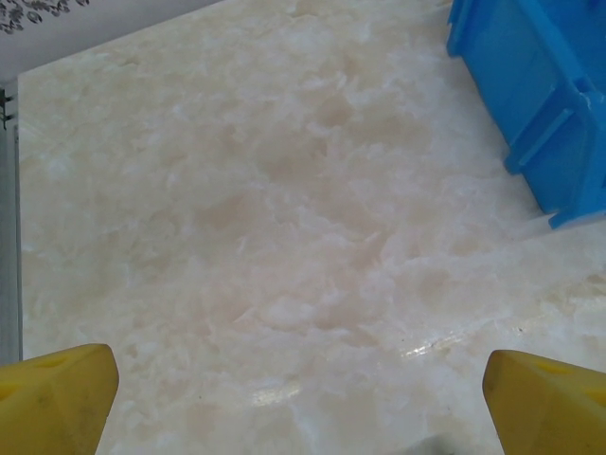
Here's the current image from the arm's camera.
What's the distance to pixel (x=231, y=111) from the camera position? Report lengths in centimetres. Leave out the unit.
39.5
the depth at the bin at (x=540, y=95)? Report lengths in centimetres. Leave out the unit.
26.1
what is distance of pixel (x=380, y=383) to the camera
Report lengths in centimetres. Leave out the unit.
29.3
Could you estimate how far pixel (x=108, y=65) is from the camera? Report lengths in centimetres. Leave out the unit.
44.5
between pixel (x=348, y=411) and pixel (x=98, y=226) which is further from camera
pixel (x=98, y=226)
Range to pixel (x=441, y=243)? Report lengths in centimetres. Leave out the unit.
31.9
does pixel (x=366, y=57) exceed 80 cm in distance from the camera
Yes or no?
no
